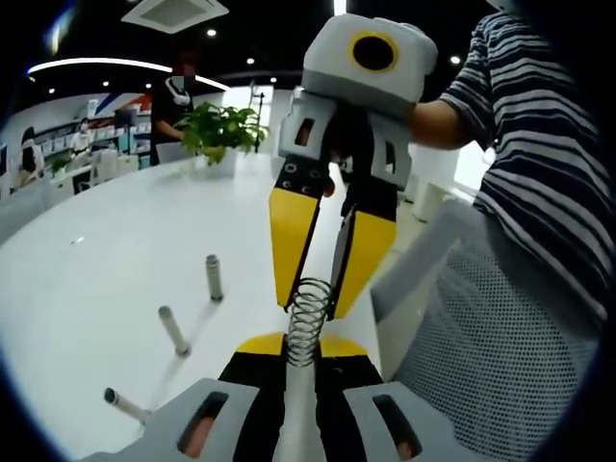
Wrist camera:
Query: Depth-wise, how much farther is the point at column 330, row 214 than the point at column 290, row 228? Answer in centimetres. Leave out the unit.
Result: 43.8
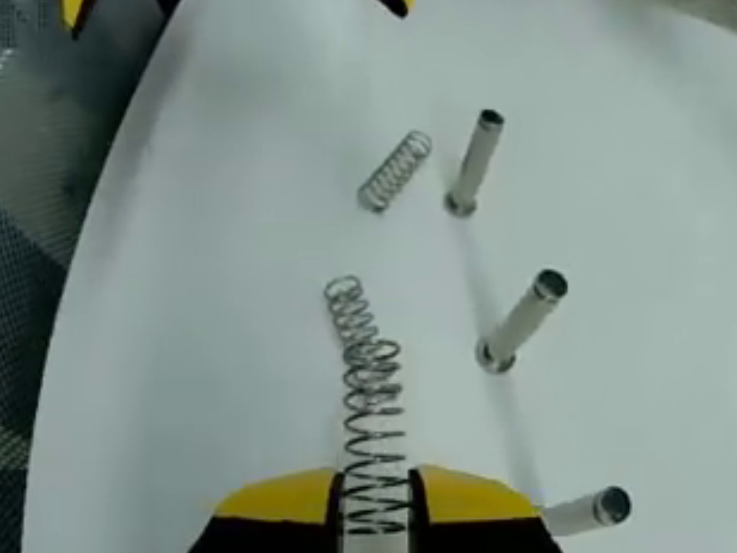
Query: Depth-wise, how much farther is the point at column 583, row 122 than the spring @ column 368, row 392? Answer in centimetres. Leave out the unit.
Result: 12.6
